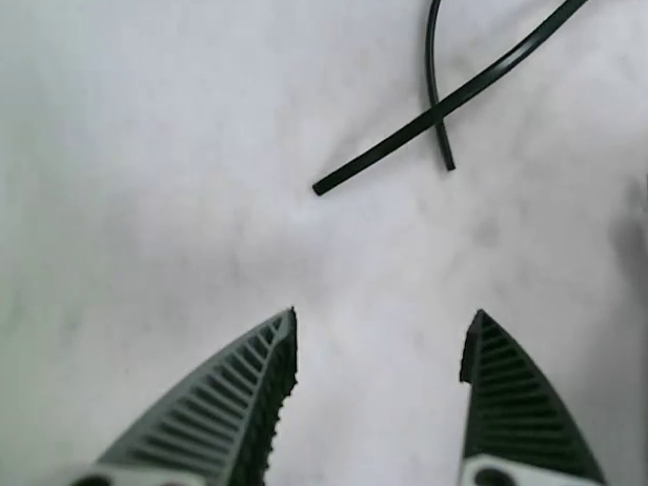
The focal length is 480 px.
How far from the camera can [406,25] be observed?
0.152 metres

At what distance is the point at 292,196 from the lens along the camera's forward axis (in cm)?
15.9

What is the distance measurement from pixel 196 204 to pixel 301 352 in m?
0.062

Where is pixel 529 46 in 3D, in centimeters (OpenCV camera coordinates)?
(6.0, -5.7, 14.1)

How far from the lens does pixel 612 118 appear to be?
0.149m

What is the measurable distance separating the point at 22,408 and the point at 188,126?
0.117m

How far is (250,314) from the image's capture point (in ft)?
0.536

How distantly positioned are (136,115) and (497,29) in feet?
0.392

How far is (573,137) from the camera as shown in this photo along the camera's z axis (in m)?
0.151

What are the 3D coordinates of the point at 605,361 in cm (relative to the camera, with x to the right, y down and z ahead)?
(9.2, 3.9, 16.0)

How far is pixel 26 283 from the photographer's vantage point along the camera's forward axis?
166mm

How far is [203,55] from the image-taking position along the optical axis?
0.156 meters

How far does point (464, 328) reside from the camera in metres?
0.160

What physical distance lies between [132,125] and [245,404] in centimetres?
10.8

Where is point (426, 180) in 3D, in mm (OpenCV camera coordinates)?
(33, -20, 156)

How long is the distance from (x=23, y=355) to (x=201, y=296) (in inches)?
2.68

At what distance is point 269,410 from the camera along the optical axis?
0.101 m

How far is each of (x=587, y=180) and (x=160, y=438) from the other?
5.53 inches
